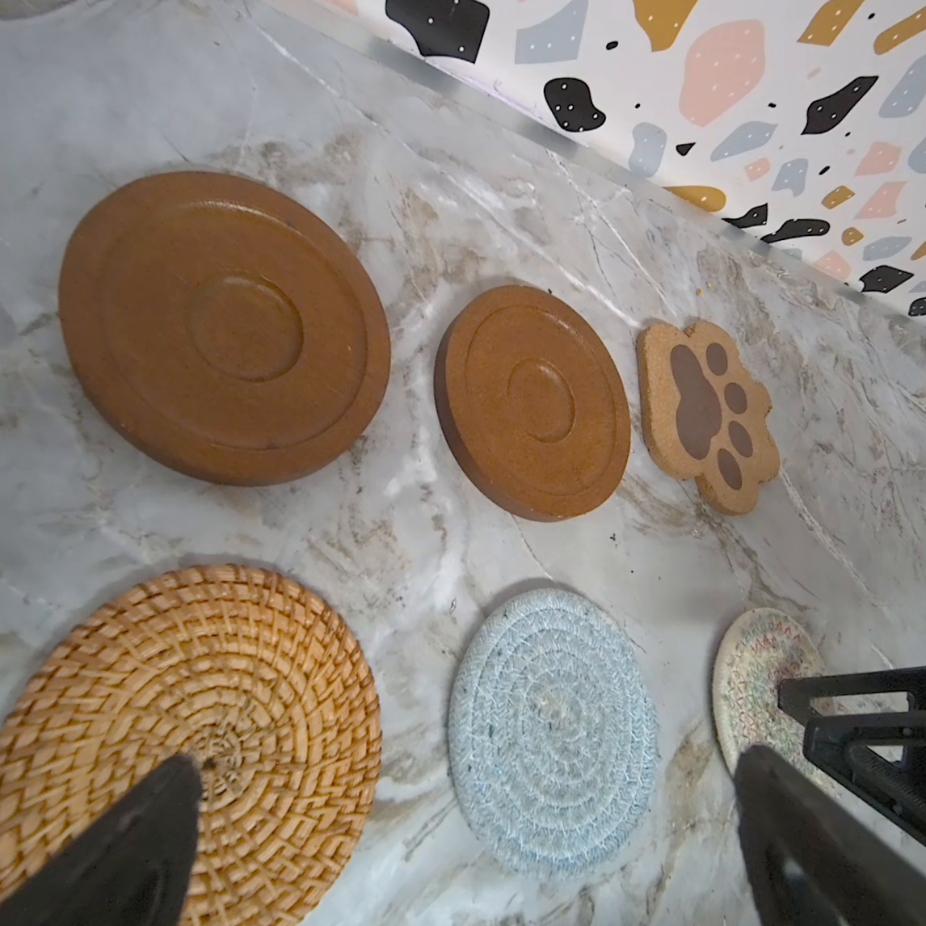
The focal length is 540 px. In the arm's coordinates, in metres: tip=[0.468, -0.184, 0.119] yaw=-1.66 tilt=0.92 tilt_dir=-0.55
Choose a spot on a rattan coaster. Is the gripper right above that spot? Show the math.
Rattan coaster: pixel (217, 668)
Where the gripper would land: (301, 742)
Offset right in the picture ≈ -0.028 m
Offset up in the picture ≈ 0.021 m
Picture right, in the arm's axes = (cos(yaw), sin(yaw)) = (cos(-1.66), sin(-1.66)) = (-0.089, -0.996)
Picture up, in the arm's axes = (-sin(yaw), cos(yaw)) = (0.996, -0.089)
Move = offset right · picture right + offset up · picture up = -0.028 · (-0.089, -0.996) + 0.021 · (0.996, -0.089) = (0.023, 0.026) m
Target = tip + move = (0.468, -0.184) + (0.023, 0.026) = (0.491, -0.158) m
Distance to move = √(0.023² + 0.026²) = 0.035 m
Lined up (within 0.02 m)? 0.035 ≥ 0.02, so no
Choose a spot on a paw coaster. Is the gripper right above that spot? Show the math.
Paw coaster: pixel (702, 396)
Where the gripper would land: (301, 742)
Offset right in the picture ≈ 0.225 m
Offset up in the picture ≈ 0.168 m
Picture right, in the arm's axes = (cos(yaw), sin(yaw)) = (cos(-1.66), sin(-1.66)) = (-0.089, -0.996)
Picture up, in the arm's axes = (-sin(yaw), cos(yaw)) = (0.996, -0.089)
Move = offset right · picture right + offset up · picture up = 0.225 · (-0.089, -0.996) + 0.168 · (0.996, -0.089) = (0.147, -0.239) m
Target = tip + move = (0.468, -0.184) + (0.147, -0.239) = (0.615, -0.423) m
Distance to move = √(0.147² + (-0.239)²) = 0.281 m
Lined up (within 0.02 m)? 0.281 ≥ 0.02, so no
